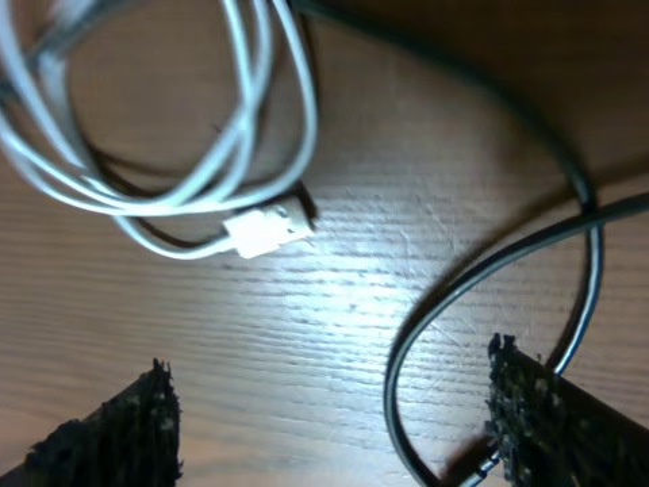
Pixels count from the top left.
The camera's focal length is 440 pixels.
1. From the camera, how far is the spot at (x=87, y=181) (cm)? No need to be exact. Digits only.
16
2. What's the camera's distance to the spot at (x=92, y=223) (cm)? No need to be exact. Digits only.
16
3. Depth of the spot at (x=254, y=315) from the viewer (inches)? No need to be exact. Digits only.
7
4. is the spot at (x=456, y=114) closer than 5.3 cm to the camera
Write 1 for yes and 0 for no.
0
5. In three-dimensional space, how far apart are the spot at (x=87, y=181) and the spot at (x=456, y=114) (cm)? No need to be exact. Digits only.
13
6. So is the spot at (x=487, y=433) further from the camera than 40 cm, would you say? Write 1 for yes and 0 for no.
0
